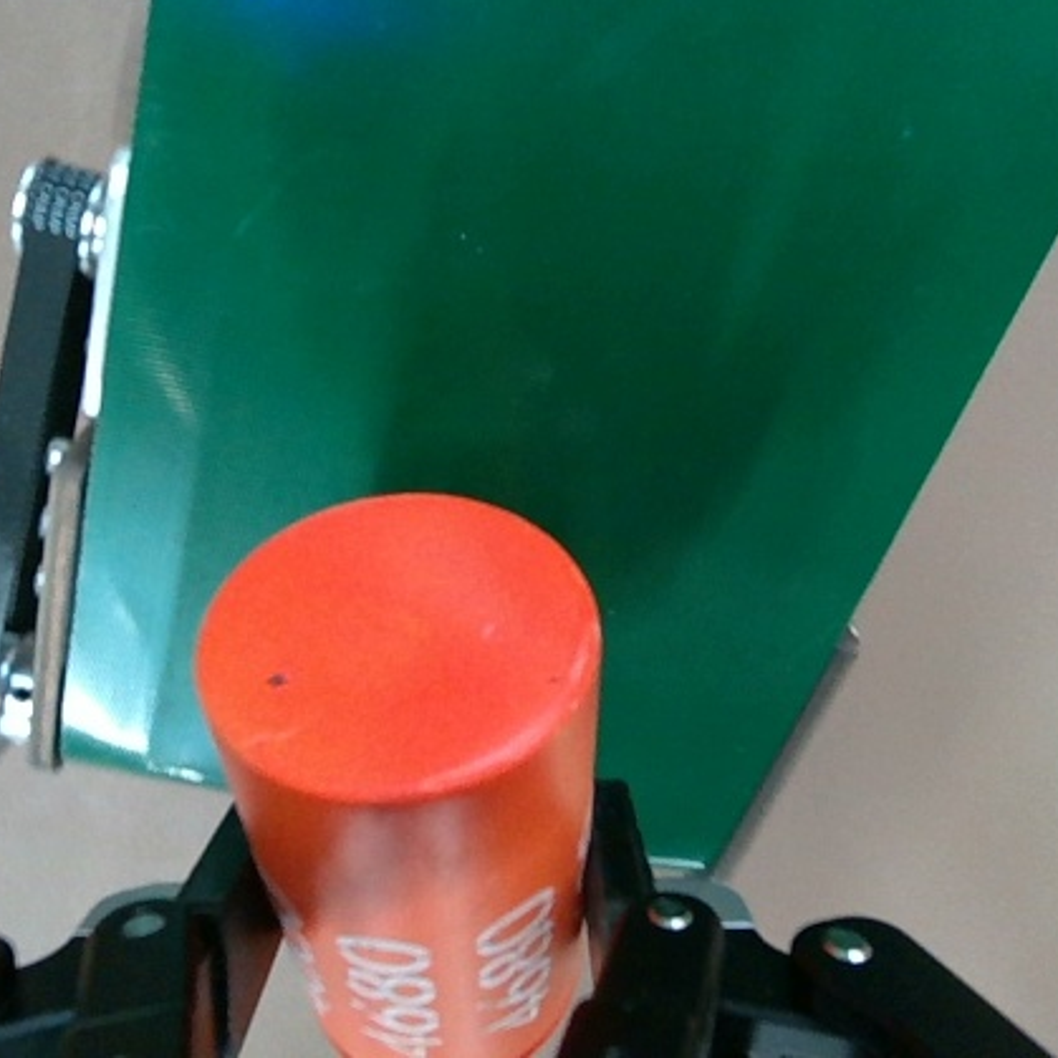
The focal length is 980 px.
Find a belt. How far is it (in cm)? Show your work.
Position in the image: (642, 175)
Edge pixels: (125, 241), (991, 359)
Span in the image = sqrt((991 - 125)**2 + (359 - 241)**2) = 874 px
True span ~ 14.5 cm
Depth = focal length * true span / span in the image = 980 * 14.5 / 874 = 16.3 cm
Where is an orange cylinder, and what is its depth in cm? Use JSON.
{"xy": [402, 655], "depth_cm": 11.0}
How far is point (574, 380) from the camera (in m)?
0.169
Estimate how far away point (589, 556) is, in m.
0.185
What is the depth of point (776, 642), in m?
0.195
